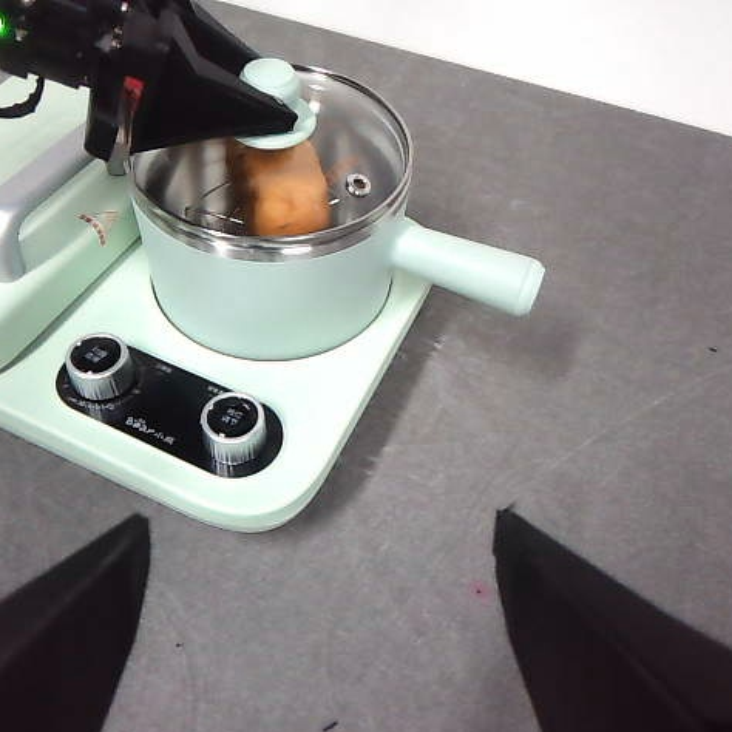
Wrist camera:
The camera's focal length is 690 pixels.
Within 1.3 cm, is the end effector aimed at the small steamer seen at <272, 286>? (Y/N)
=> N
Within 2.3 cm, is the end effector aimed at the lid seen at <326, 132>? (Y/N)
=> N
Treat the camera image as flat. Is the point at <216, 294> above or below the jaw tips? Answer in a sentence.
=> The point at <216, 294> appears above the jaw tips in the camera image.
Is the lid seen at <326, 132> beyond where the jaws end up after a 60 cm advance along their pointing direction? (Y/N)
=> N
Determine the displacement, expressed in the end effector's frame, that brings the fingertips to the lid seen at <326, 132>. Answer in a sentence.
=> You'd move 0.3 cm to the right, 5.4 cm up and 32.1 cm forward.
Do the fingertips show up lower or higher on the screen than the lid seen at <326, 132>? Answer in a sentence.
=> The fingertips are lower in the image.
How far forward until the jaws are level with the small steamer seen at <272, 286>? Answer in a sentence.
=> Counting only the direction the gripper points, the small steamer seen at <272, 286> is ahead of the jaw tips by 24.2 cm.
